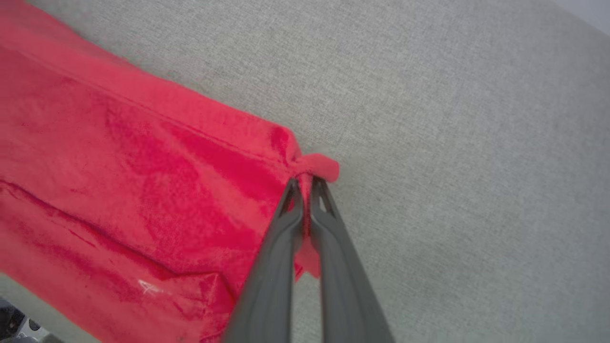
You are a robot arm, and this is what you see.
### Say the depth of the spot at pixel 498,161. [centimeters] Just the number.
18.1

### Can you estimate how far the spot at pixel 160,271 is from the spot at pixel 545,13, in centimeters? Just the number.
41.8

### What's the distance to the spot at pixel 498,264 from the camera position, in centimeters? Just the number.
17.2

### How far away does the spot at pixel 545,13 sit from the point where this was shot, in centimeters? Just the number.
21.5

